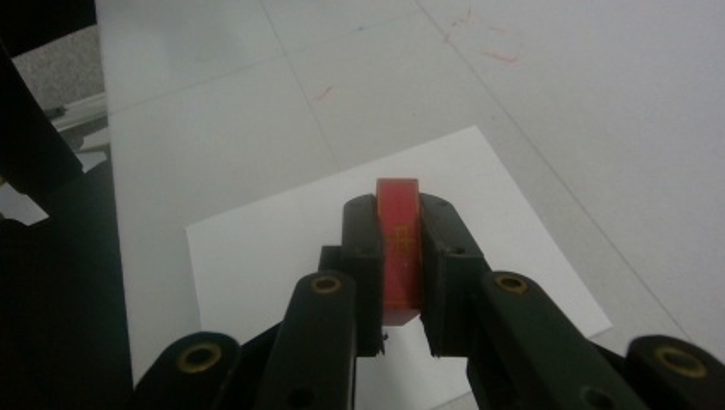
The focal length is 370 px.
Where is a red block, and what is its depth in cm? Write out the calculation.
Pixel: (399, 202)
Endpoints: (397, 180), (404, 324)
Apparent span = sqrt((404 - 397)**2 + (324 - 180)**2) = 144 px
Actual span ~ 3.7 cm
Distance from the camera = focal length * actual span / apparent span = 370 * 3.7 / 144 = 9.5 cm
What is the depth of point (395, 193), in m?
0.100
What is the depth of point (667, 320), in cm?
14.1
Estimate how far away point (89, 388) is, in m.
0.145
